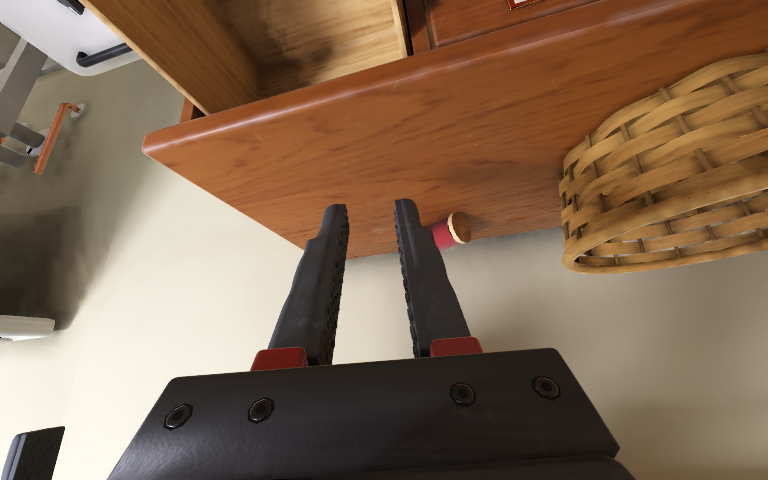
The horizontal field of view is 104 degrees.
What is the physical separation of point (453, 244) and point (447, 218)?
0.03m

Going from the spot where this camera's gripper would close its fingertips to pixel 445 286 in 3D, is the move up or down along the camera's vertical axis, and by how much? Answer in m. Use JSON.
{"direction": "down", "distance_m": 0.029}

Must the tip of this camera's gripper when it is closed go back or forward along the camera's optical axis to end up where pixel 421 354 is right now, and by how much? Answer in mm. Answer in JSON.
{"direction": "back", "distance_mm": 90}

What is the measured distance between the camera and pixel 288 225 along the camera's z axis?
294 millimetres

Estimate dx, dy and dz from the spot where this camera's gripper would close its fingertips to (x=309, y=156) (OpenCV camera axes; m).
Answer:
(-0.042, -0.041, 0.030)

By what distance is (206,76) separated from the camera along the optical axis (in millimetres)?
209

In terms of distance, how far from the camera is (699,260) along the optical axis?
0.25 metres

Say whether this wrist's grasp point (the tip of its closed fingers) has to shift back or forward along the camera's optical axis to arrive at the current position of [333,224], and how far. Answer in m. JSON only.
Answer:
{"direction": "back", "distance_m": 0.026}

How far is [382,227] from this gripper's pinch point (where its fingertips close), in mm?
148

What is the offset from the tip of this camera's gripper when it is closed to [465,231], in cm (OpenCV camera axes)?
(8.7, 0.6, 12.4)

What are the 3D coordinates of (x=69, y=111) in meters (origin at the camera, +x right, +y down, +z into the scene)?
(-0.809, -0.330, 0.770)

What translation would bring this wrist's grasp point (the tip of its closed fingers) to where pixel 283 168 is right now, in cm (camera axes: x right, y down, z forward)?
(-6.3, -3.6, 4.0)

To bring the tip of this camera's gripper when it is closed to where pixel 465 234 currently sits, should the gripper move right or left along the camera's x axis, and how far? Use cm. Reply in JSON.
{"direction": "right", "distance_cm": 8.6}

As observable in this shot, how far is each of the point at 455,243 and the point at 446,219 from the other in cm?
2.5

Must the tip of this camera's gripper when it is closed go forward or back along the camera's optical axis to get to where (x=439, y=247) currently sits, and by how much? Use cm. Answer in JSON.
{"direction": "forward", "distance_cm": 13.1}

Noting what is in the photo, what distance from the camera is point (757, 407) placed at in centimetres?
27.5

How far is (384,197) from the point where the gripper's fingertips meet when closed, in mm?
92

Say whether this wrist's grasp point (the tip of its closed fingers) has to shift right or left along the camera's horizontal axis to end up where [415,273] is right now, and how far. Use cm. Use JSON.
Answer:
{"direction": "right", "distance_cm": 1.8}

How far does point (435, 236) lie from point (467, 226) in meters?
0.03

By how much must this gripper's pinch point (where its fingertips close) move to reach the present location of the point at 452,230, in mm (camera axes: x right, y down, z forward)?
(71, 5, 112)
